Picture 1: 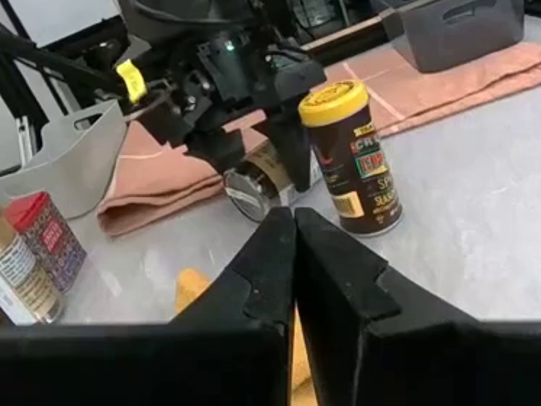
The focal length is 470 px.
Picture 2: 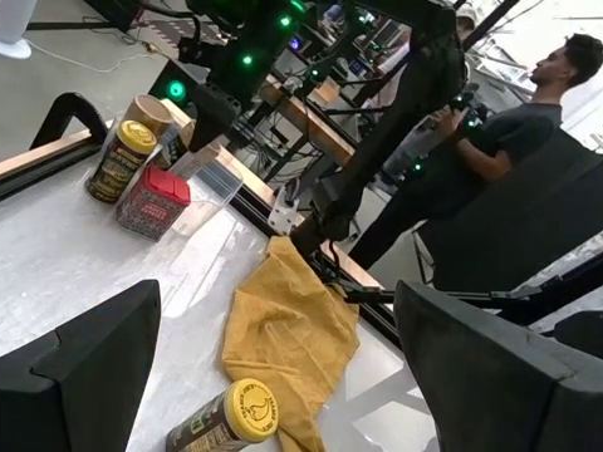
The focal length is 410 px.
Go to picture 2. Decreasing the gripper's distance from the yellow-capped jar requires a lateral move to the left.
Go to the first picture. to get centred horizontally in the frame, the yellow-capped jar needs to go left.
